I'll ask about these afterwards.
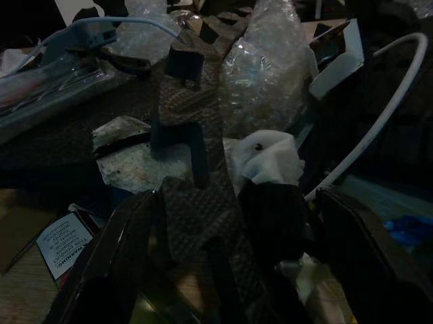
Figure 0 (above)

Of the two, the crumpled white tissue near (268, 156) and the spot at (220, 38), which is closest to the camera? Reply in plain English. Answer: The crumpled white tissue near (268, 156) is closest.
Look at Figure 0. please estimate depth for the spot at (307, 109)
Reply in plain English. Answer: Its depth is about 19.2 centimeters.
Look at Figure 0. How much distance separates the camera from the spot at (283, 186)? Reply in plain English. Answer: It's 10.7 centimeters away.
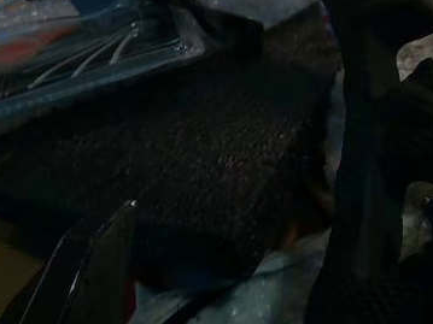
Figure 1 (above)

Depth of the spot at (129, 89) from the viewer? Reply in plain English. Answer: Looks like 23.8 centimeters.
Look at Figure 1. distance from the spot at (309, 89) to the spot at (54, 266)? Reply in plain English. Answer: ~15.5 centimeters
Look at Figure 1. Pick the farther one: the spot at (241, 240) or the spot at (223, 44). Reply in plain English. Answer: The spot at (223, 44) lies farther out.
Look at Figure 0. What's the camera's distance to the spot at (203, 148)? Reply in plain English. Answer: It's about 12.3 centimeters away.
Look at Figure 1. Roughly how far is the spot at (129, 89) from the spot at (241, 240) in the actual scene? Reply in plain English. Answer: ~11.4 centimeters
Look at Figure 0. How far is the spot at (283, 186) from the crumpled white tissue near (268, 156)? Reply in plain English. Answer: Roughly 1.3 centimeters in a straight line.
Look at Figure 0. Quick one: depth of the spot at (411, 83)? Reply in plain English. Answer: 13.7 centimeters.
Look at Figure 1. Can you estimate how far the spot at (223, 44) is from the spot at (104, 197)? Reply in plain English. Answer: Straight line: 11.2 centimeters.
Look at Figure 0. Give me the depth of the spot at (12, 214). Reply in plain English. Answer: The depth is 22.9 centimeters.
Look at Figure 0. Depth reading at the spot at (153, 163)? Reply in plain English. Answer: I'd estimate 13.1 centimeters.
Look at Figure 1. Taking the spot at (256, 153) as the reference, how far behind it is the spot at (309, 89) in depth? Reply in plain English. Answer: I'd say 3.1 centimeters.
